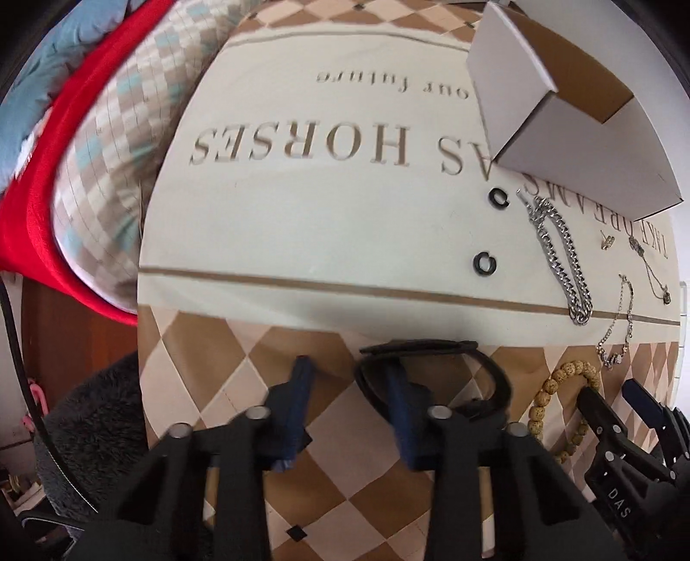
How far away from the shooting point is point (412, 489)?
0.396ft

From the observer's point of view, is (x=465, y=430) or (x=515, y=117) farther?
(x=515, y=117)

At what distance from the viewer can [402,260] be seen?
0.130m

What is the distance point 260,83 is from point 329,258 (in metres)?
0.150

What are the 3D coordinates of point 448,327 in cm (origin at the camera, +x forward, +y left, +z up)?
(12.7, -5.2, -1.8)

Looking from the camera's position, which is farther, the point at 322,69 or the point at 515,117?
the point at 322,69

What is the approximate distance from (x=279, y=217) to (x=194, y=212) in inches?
2.27

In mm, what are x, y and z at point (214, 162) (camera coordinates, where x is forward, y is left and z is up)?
(139, 85, 83)

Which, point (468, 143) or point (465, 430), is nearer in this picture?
point (465, 430)

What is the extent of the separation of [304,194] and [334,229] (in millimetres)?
26

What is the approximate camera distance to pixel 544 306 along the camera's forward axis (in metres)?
0.126

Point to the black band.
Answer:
[434,357]

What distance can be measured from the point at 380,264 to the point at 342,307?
2.8 cm

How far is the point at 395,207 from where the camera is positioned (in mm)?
133

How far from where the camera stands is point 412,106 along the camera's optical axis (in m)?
0.138

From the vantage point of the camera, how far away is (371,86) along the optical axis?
141 millimetres

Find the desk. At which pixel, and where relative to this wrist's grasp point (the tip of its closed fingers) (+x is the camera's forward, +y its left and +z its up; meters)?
(327, 241), offset (0.002, 0.010, 0.061)

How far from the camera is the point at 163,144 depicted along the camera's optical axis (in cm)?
20.1

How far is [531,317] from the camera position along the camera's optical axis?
0.414 feet
